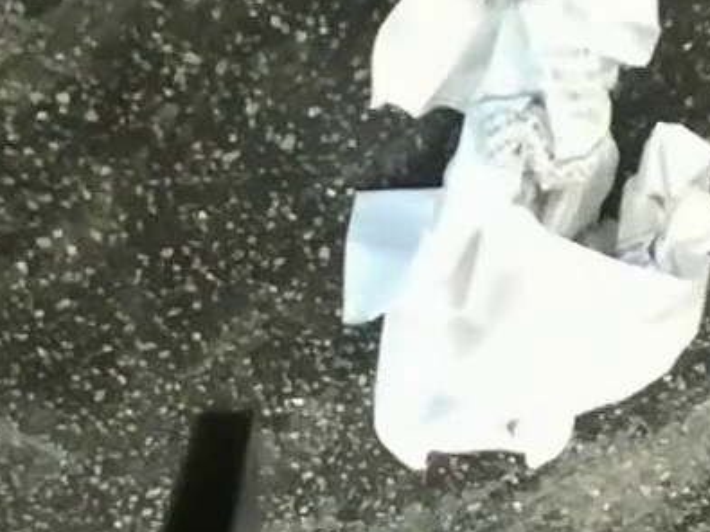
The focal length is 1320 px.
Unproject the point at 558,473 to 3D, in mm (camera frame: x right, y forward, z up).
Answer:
(54, 352, -56)

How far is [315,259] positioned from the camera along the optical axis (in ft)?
0.966

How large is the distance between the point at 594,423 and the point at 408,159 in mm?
101

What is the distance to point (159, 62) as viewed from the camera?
25.8 centimetres

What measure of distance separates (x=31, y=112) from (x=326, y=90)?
0.192 ft

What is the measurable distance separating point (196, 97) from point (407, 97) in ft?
0.140

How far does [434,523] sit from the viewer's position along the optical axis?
14.11 inches

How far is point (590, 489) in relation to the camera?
35.8 cm

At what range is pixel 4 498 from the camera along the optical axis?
33.0 cm

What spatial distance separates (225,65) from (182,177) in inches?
1.10

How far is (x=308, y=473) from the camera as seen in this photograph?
1.112 feet

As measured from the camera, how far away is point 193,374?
312mm

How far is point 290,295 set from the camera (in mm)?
300

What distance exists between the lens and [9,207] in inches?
10.84

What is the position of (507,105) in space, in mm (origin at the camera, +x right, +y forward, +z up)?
(28, 242, 29)

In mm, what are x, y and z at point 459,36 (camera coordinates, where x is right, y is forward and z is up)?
(20, 249, 43)
